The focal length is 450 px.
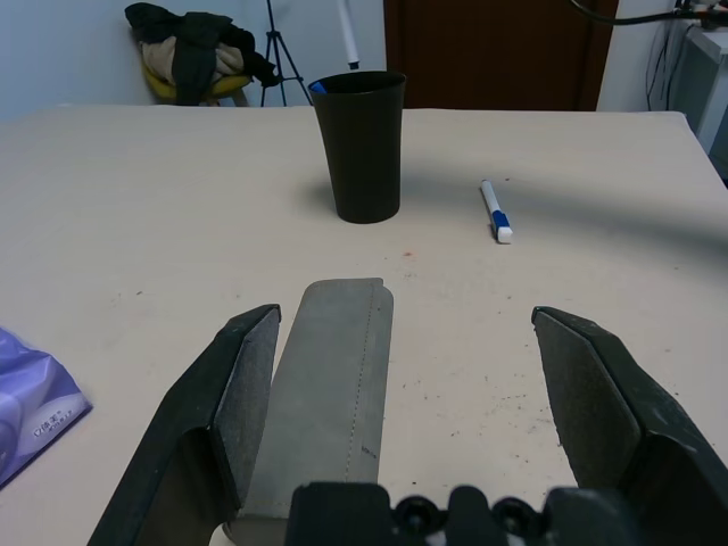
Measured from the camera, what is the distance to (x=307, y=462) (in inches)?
7.26

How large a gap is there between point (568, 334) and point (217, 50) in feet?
5.428

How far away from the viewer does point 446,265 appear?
33.4cm

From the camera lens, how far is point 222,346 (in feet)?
0.308

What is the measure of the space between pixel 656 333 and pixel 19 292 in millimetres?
457

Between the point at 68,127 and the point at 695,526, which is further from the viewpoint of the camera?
the point at 68,127

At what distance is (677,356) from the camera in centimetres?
24.2

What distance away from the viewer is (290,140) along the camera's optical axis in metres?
0.616

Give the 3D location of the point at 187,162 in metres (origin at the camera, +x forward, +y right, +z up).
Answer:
(0.582, -0.232, 0.148)

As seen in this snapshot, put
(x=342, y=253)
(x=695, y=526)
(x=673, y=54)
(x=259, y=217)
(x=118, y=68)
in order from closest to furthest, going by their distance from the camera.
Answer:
(x=695, y=526) < (x=342, y=253) < (x=259, y=217) < (x=118, y=68) < (x=673, y=54)

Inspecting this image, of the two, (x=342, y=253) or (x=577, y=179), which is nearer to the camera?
(x=342, y=253)

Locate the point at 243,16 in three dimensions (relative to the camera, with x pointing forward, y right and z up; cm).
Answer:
(207.8, -56.6, 121.4)

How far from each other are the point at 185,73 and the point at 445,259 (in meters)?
1.406

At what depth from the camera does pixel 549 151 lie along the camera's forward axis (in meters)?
0.499

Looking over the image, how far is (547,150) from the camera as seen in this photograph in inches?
19.82

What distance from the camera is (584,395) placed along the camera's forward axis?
0.302 feet

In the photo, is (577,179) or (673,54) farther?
(673,54)

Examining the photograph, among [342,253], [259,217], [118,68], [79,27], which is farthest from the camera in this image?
[118,68]

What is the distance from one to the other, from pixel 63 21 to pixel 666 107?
2.189 metres

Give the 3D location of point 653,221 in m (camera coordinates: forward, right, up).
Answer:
(0.360, 0.234, 0.044)

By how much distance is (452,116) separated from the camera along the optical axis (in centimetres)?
64.2

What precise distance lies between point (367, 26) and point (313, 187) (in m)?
1.920
